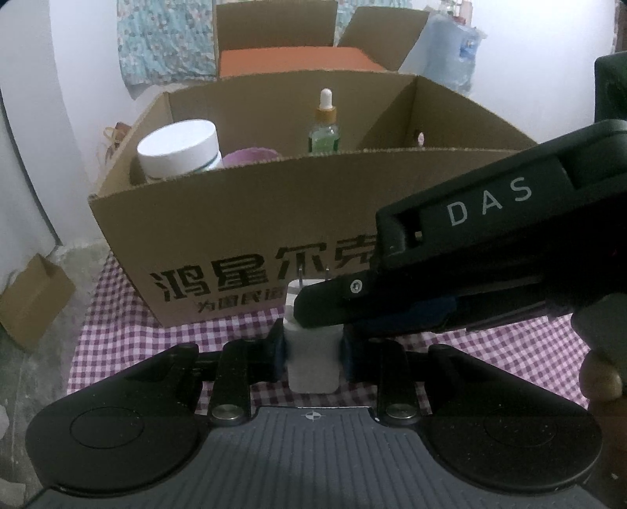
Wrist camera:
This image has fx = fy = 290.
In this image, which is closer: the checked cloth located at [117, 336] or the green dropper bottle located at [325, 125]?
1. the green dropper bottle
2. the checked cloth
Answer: 2
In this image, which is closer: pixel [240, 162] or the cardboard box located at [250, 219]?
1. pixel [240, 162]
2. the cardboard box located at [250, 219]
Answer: 2
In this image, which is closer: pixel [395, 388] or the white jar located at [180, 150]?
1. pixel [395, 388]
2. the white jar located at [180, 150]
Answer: 1
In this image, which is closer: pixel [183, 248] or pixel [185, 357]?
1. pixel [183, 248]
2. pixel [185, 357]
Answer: 2
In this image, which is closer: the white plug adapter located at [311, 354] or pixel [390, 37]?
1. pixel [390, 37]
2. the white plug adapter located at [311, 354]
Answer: 2
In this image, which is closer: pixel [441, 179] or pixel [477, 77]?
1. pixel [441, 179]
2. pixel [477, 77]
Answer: 1
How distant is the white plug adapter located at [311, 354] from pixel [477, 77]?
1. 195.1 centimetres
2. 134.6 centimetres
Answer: 1
